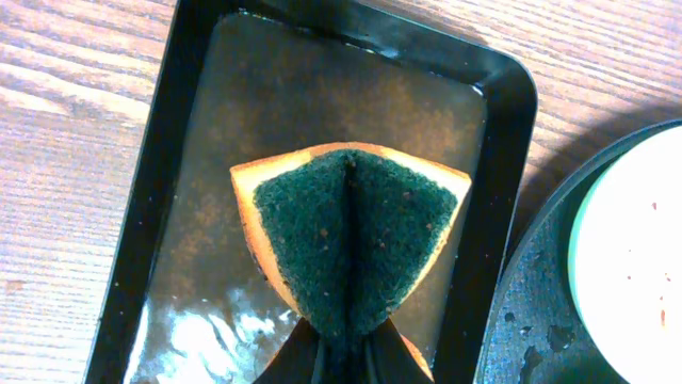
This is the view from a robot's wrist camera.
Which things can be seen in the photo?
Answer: Sponge, rectangular tray, round dishes, wooden surface, gripper
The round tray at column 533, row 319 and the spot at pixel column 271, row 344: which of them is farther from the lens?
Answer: The round tray at column 533, row 319.
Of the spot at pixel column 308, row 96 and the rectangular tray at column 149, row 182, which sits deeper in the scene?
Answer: The spot at pixel column 308, row 96.
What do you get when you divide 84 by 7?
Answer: 84 divided by 7 is 12.
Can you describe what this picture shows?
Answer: A dark gripper holds a green and orange sponge over a wet black tray on a wood-grain surface, with round dishes to the right.
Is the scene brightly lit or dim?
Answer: Brightly lit
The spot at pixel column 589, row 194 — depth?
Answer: 223 millimeters.
